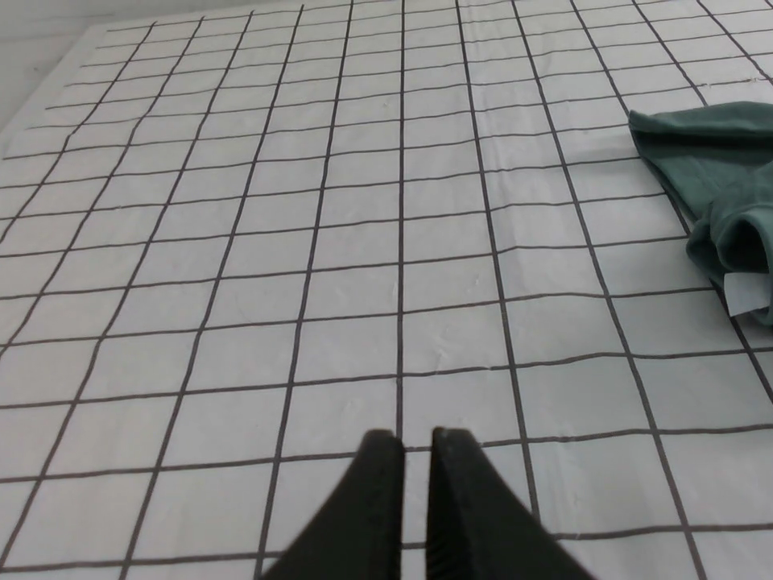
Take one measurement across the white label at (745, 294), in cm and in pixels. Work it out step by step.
Physical span ≈ 1.6 cm
Endpoints: (725, 294), (770, 294)
Apparent span = 770 - 725 = 45 px
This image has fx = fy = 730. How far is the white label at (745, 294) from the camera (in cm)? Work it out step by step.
Depth = focal length × physical span / apparent span = 730 × 1.6 / 45 = 26.0 cm
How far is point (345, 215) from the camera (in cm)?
40.5
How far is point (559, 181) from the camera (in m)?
0.405
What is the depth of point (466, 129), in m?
0.463
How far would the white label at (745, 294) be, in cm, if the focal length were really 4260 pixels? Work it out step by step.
Depth = focal length × physical span / apparent span = 4260 × 1.6 / 45 = 151.5 cm
